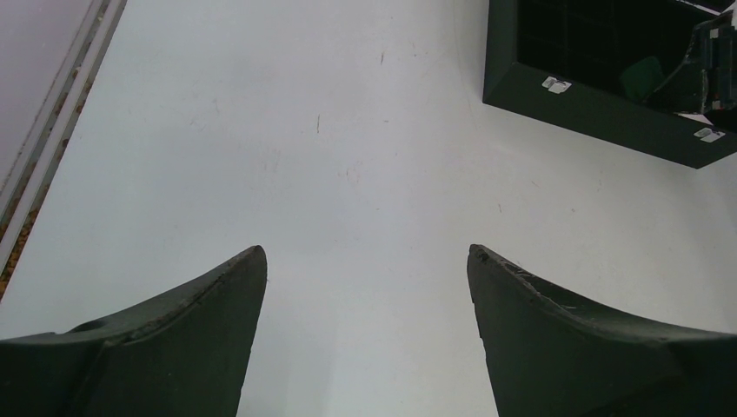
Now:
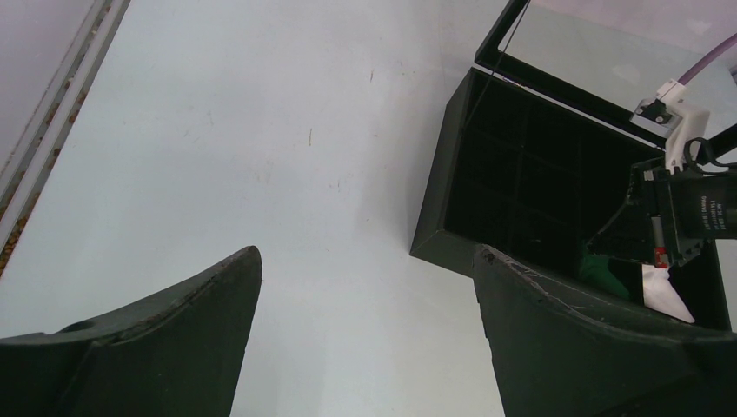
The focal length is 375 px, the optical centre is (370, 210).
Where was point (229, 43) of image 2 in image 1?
[235, 26]
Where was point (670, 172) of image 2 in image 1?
moved
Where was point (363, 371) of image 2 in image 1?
[373, 364]
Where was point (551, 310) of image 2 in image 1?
on the gripper
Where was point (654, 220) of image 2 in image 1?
moved
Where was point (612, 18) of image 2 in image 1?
out of view
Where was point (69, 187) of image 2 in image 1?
[78, 179]
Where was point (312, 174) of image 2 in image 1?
[321, 162]
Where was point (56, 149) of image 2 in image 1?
[65, 140]
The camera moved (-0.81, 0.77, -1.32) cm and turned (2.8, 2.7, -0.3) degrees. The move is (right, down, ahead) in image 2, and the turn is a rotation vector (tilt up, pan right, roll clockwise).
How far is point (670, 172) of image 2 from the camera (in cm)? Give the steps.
Same point in image 1: it moved, so can't triangulate
Depth ≈ 33.4 cm
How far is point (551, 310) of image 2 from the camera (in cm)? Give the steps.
Same point in image 1: it moves with the camera, so can't triangulate
Depth ≈ 8.6 cm
